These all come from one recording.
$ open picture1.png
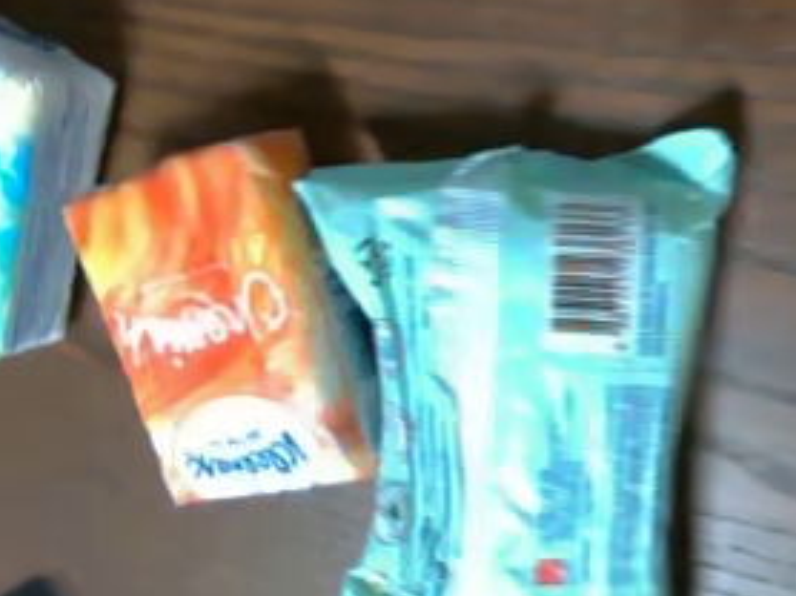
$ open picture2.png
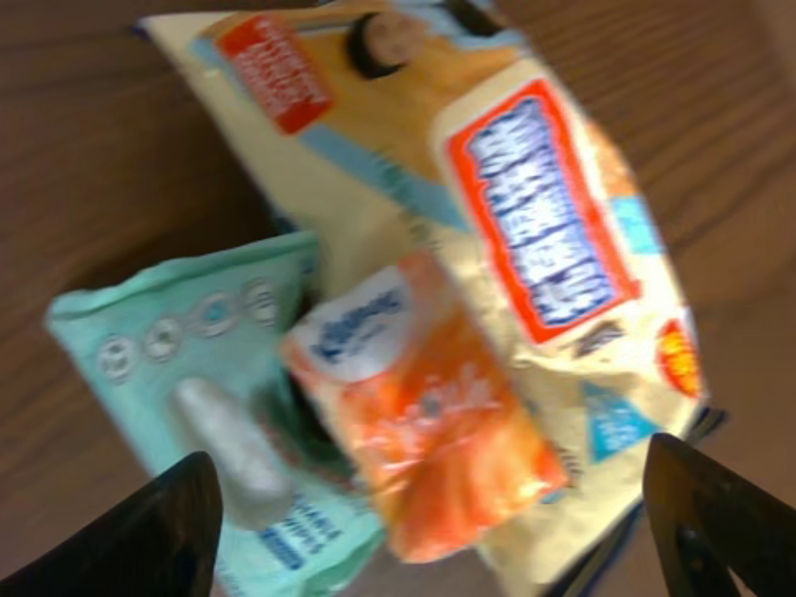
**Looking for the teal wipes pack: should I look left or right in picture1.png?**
right

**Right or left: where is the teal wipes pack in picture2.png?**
left

